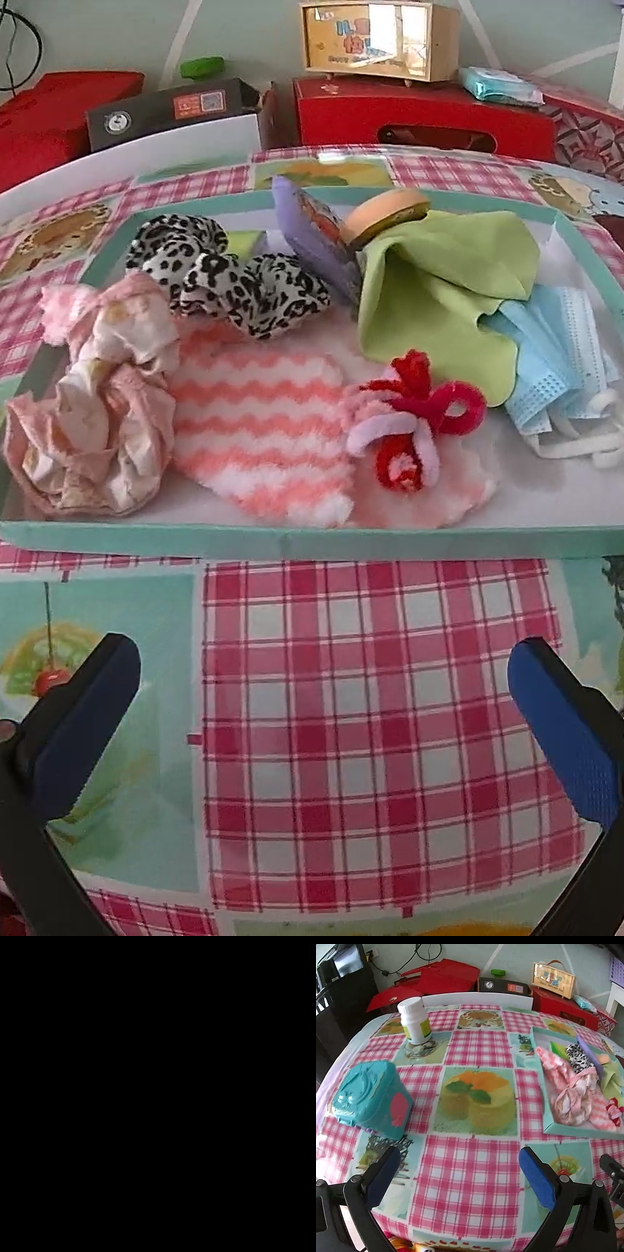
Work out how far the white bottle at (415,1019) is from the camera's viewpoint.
about 240 millimeters
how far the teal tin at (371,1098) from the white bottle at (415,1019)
about 198 millimeters
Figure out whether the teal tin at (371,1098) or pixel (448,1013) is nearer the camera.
the teal tin at (371,1098)
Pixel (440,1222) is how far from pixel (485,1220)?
about 51 millimeters
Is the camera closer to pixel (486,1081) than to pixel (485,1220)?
no
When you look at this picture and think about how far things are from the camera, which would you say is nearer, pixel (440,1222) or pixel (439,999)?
pixel (440,1222)
